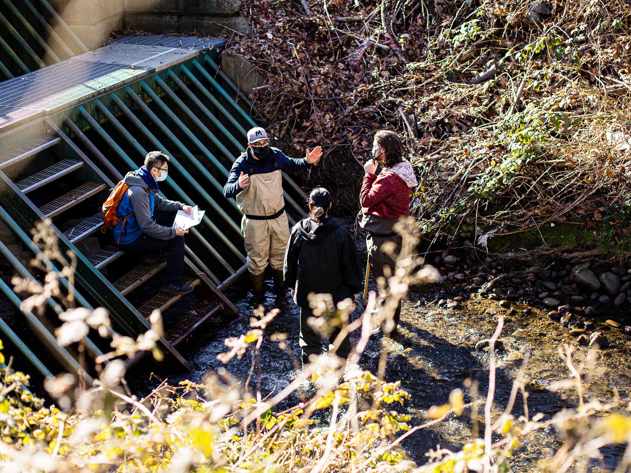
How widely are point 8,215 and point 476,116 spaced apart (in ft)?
17.8

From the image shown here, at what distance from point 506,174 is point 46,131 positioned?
495 centimetres

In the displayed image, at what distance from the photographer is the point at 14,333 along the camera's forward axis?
504 cm

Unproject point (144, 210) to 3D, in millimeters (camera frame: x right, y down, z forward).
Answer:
(-1607, -242, 5742)

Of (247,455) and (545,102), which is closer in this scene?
(247,455)

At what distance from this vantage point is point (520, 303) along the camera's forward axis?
6.49 metres

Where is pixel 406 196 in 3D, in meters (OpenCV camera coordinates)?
(0.87, -0.38, 5.80)

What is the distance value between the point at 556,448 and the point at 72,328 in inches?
148

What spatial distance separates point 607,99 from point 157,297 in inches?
209

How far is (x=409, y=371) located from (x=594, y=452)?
12.1 feet

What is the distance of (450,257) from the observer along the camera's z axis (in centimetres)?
715

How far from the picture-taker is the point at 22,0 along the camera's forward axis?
9194 mm

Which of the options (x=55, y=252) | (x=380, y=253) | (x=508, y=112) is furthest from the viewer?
(x=508, y=112)

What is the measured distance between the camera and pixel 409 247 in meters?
6.25

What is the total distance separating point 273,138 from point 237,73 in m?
1.29

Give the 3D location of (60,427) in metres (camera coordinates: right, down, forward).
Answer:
(-1.02, 0.76, 2.45)

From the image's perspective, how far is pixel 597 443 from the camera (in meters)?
1.85

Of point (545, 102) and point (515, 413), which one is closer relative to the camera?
point (515, 413)

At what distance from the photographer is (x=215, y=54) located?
910 centimetres

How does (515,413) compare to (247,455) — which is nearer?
(247,455)

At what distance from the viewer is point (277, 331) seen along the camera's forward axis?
20.8 feet

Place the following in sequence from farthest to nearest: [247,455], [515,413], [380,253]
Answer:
[380,253]
[515,413]
[247,455]

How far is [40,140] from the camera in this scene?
638 centimetres
